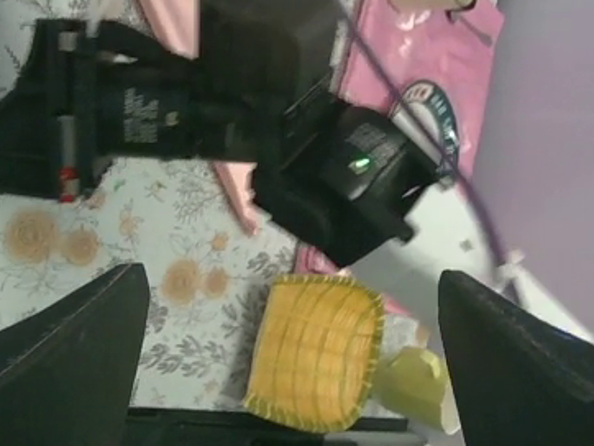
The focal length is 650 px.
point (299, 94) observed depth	13 inches
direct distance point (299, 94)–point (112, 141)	4 inches
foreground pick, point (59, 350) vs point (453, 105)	point (59, 350)
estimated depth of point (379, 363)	31 inches
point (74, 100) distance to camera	13 inches
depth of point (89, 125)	13 inches
